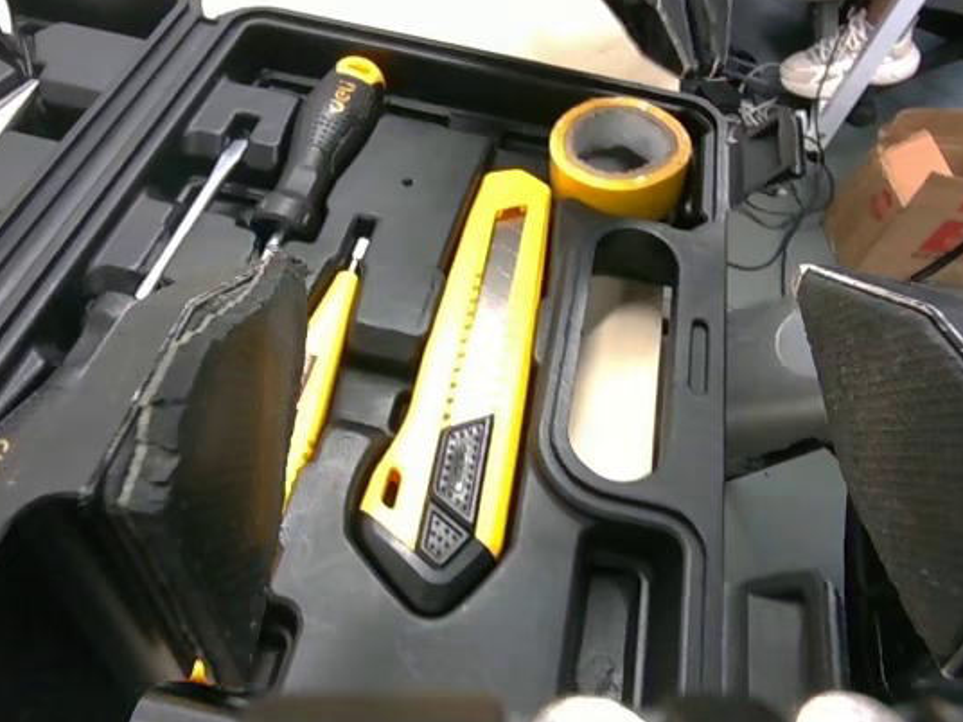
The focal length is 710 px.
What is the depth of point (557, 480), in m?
0.177
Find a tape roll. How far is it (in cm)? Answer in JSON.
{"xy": [618, 149], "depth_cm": 24.4}
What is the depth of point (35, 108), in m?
0.234
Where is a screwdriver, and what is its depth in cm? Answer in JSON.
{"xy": [338, 114], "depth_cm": 23.6}
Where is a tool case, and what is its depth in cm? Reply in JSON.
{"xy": [602, 602], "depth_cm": 17.4}
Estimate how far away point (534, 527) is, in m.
0.175
